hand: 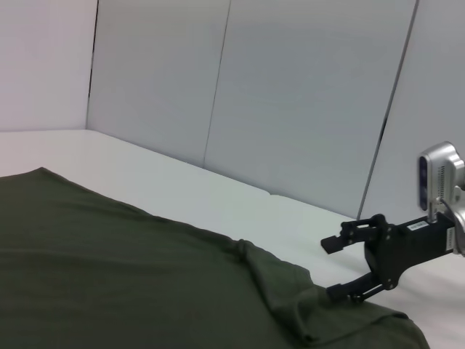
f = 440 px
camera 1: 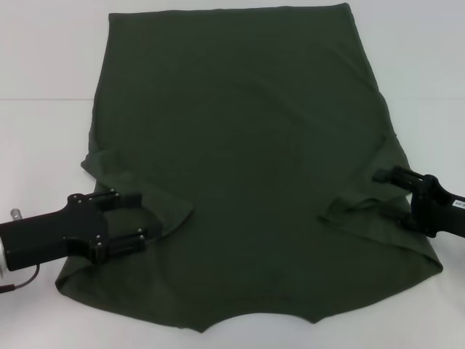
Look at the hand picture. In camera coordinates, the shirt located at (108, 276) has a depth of 0.50 m.
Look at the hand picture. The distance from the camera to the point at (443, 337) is 0.50 m.
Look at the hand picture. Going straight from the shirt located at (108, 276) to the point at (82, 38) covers 0.80 m.
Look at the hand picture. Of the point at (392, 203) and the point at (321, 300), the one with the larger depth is the point at (392, 203).
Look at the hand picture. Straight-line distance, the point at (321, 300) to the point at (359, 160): 0.41 m.
